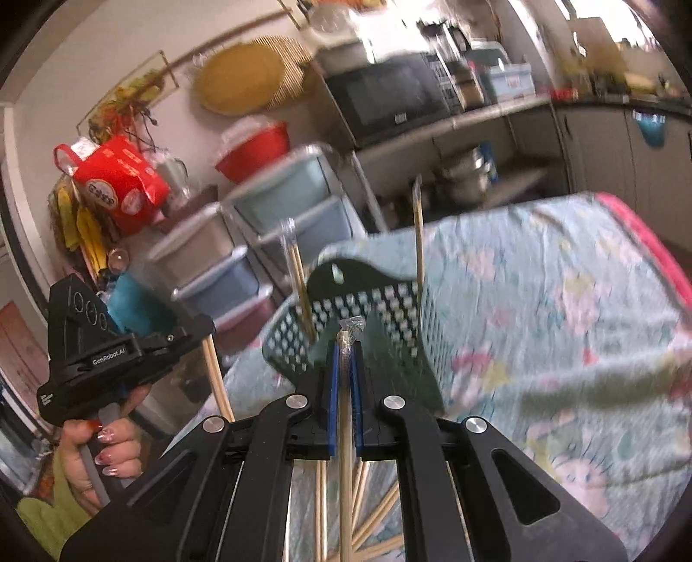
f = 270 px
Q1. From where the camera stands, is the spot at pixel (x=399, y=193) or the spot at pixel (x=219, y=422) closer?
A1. Should be the spot at pixel (x=219, y=422).

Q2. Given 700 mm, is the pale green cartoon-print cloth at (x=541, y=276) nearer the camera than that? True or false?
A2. True.

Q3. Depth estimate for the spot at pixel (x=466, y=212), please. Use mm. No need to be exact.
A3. It's 912 mm away.

